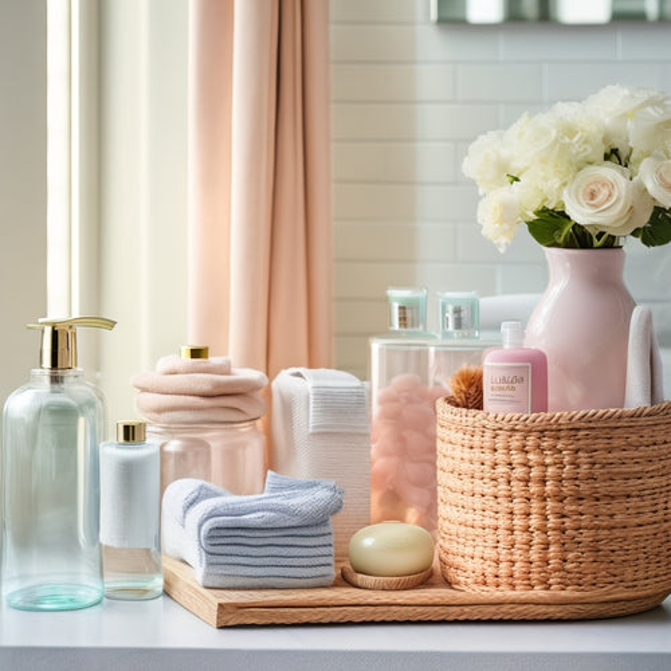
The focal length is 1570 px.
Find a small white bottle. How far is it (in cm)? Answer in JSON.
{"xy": [130, 514], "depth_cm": 126.0}
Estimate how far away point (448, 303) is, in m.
1.440
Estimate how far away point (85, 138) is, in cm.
183.0
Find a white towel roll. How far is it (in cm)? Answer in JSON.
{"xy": [325, 439], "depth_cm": 141.2}
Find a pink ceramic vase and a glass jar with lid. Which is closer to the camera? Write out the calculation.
Pink ceramic vase: pixel (584, 329), depth ~ 126.9 cm
Glass jar with lid: pixel (211, 439), depth ~ 139.8 cm
Depths: 126.9 < 139.8
Closer to the camera: pink ceramic vase
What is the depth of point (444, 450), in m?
1.277
